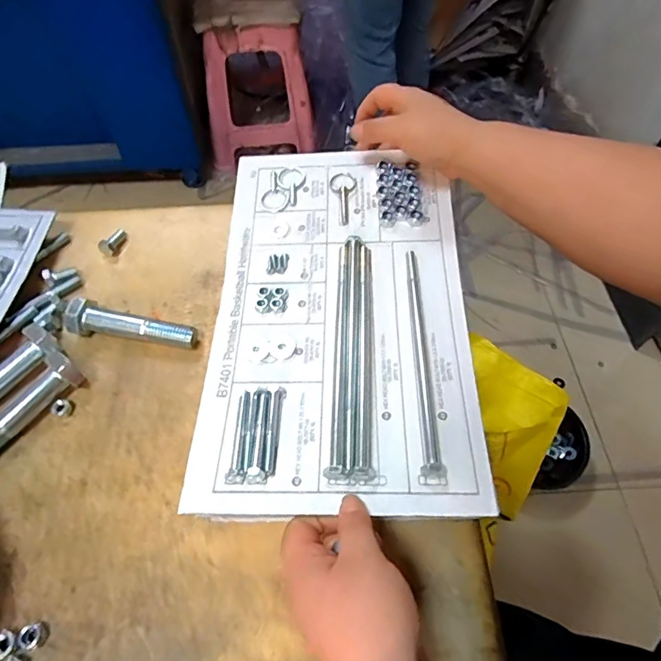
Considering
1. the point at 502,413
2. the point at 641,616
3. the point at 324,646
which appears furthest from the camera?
the point at 641,616

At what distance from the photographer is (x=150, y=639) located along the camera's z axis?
0.354 meters

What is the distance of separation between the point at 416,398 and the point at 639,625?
914mm

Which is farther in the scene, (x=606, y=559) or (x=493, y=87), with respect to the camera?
(x=493, y=87)

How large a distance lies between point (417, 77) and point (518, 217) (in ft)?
5.080

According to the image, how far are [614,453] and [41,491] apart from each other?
3.915 feet

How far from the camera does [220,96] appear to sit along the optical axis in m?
1.579

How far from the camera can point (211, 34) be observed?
1426mm

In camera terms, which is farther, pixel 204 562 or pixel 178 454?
pixel 178 454

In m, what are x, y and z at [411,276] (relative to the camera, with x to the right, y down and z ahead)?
(0.076, -0.051, 0.459)

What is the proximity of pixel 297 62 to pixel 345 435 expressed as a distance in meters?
1.486

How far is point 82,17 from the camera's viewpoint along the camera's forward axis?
1254 millimetres

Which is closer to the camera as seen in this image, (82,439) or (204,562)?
(204,562)

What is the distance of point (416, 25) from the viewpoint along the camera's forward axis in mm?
1610

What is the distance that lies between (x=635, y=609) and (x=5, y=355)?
1.159 meters

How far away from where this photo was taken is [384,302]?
1.467 feet

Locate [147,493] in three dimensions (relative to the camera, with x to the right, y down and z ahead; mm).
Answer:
(-155, 138, 413)

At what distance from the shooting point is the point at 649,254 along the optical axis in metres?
0.369

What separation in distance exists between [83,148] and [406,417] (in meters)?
1.572

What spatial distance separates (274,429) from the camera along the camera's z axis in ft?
1.237

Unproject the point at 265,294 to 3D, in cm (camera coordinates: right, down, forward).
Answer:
(-6.1, -3.3, 45.3)

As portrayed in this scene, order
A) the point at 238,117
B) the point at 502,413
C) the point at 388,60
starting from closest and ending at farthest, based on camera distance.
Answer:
the point at 502,413 < the point at 388,60 < the point at 238,117

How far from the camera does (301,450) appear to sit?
36.9 centimetres
